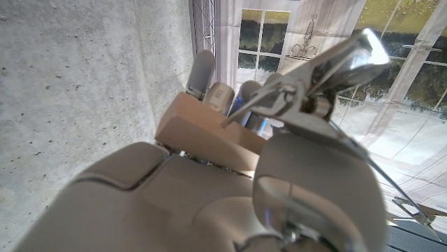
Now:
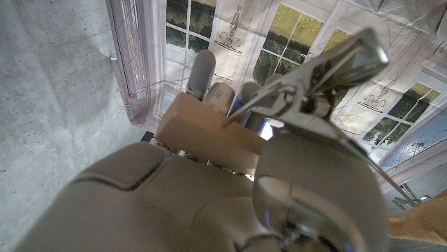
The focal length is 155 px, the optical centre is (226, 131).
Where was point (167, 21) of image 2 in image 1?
[240, 48]
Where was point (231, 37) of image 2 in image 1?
[305, 47]
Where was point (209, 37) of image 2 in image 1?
[280, 53]
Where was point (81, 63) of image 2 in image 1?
[171, 96]
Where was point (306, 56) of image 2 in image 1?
[413, 46]
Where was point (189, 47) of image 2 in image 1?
[259, 67]
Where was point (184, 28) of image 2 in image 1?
[255, 50]
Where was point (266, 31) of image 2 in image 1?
[350, 30]
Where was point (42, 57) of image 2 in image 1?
[151, 93]
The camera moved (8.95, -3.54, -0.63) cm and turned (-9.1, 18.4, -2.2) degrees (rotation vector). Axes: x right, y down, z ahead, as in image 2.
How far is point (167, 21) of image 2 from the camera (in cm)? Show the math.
In image 1: (240, 48)
Lens distortion: small, but non-square pixels can throw off triangulation
Depth ≈ 56.1 cm
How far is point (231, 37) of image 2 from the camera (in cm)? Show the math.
In image 1: (305, 47)
Lens distortion: small, but non-square pixels can throw off triangulation
Depth ≈ 54.9 cm
